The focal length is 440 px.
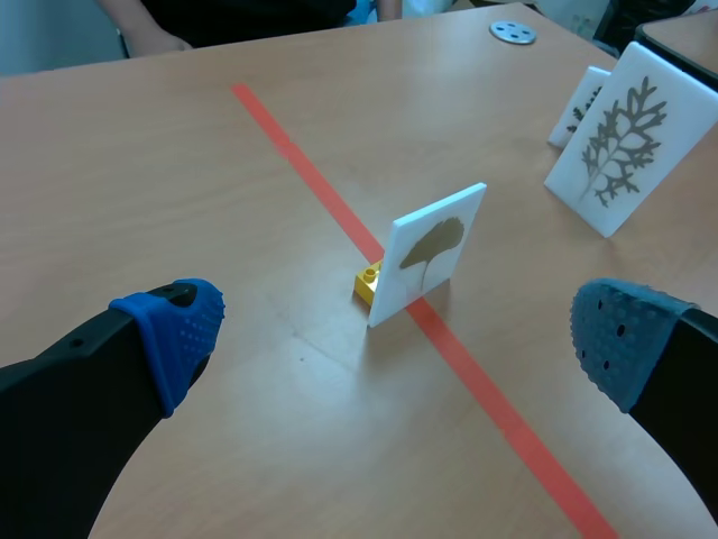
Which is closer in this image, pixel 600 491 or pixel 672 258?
pixel 600 491

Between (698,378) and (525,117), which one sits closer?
(698,378)

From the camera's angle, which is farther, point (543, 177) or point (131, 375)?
point (543, 177)

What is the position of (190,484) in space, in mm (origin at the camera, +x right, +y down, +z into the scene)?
(-101, 121, 256)

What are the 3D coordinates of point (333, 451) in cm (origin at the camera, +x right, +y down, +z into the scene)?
(-1.8, 10.9, 27.7)

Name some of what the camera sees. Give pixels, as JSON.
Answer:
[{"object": "small yellow brick", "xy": [369, 282]}]

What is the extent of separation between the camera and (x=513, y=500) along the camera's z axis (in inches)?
10.70

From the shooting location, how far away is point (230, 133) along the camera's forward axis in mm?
458

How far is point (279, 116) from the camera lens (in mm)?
488

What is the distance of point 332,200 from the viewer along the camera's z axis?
41.6 centimetres

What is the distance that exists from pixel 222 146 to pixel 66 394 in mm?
416

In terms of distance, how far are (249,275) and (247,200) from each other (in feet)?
0.283

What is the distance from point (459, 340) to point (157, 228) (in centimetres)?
26.4

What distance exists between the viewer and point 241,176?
419 mm

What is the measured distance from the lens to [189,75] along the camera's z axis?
1.685 ft

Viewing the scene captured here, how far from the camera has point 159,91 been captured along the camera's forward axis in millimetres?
487

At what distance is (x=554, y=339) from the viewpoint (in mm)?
352

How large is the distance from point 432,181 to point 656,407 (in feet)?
1.287
